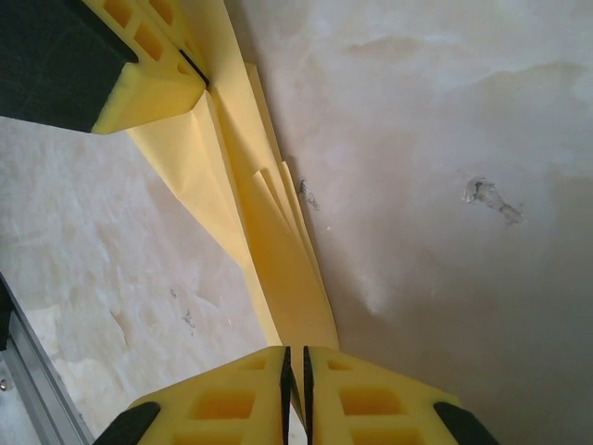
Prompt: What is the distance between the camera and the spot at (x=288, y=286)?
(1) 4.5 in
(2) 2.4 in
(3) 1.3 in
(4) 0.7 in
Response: 1

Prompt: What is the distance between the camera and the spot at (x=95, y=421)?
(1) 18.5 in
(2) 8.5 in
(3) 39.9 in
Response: 2

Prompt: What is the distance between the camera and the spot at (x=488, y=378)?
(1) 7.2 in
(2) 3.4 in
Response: 2

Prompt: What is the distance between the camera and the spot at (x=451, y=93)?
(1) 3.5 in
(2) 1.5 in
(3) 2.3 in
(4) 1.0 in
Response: 1

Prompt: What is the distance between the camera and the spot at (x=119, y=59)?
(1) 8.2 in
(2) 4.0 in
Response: 2

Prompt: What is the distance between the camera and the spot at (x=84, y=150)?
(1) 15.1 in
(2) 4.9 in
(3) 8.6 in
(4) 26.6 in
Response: 3

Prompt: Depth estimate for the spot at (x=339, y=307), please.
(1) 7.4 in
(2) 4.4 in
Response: 2

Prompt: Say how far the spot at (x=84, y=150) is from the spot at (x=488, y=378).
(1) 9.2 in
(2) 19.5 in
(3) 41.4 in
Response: 1

